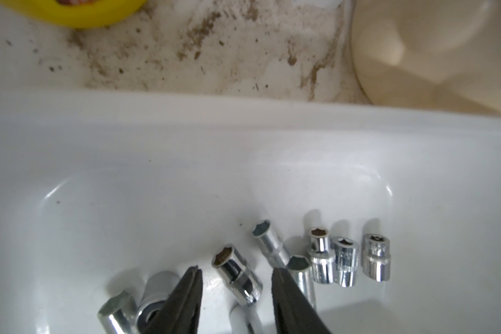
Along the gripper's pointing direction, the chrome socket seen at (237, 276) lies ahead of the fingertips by 5 mm.
